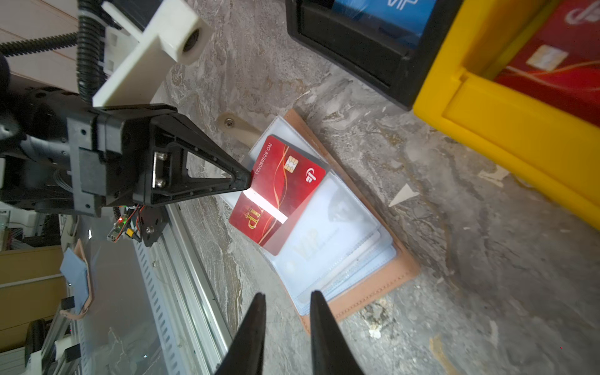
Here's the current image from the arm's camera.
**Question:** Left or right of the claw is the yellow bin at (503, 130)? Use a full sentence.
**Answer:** Measured against the claw, the yellow bin at (503, 130) lies right.

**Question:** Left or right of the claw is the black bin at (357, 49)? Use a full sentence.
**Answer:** Measured against the claw, the black bin at (357, 49) lies right.

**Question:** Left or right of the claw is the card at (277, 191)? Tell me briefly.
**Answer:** Measured against the claw, the card at (277, 191) lies left.

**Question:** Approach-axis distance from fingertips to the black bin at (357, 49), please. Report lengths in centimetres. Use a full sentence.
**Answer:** Measured along the approach axis, the fingertips are short of the black bin at (357, 49) by 9.4 cm.

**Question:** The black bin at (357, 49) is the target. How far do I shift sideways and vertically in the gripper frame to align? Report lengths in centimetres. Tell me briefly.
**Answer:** The gripper should go 4.3 cm right and 10.1 cm up.

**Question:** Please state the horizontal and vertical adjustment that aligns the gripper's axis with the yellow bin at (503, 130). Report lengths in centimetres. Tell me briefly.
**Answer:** Move the gripper 9.4 cm right and 6.7 cm up.

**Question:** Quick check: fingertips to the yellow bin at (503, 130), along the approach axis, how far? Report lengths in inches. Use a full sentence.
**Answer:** Measured along the approach axis, the fingertips are short of the yellow bin at (503, 130) by 1.2 in.

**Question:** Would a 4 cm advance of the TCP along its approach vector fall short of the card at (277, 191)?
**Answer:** Yes

